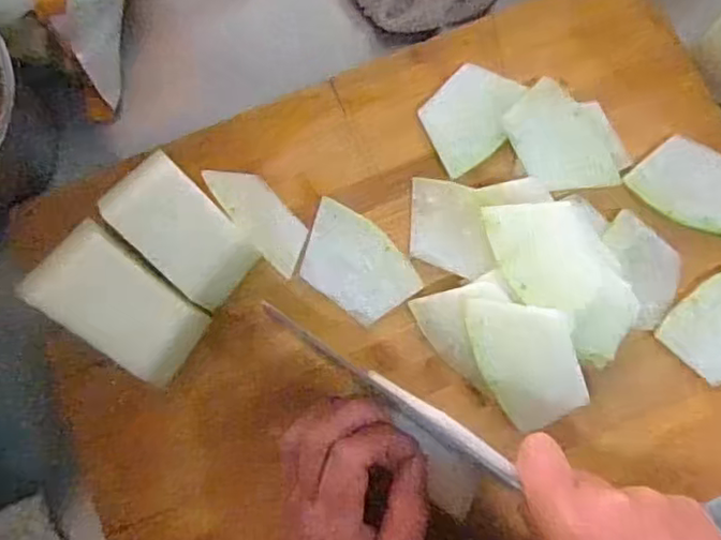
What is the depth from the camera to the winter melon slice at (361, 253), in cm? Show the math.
Opposite edges: (317, 209), (422, 288)
Actual size across the view: about 7.9 cm
Size in the image = sqrt((422 - 317)^2 + (288 - 209)^2) = 131 px
Focal length: about 680 px
Depth = focal length * actual size / size in the image = 680 * 7.9 / 131 = 41.0 cm
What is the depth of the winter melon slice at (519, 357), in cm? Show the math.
Opposite edges: (499, 300), (535, 431)
Actual size across the view: about 7.5 cm
Size in the image = sqrt((535 - 499)^2 + (431 - 300)^2) = 136 px
Depth = focal length * actual size / size in the image = 680 * 7.5 / 136 = 37.5 cm
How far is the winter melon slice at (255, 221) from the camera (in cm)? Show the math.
Opposite edges: (201, 172), (294, 274)
Actual size across the view: about 8.0 cm
Size in the image = sqrt((294 - 201)^2 + (274 - 172)^2) = 138 px
Depth = focal length * actual size / size in the image = 680 * 8.0 / 138 = 39.4 cm
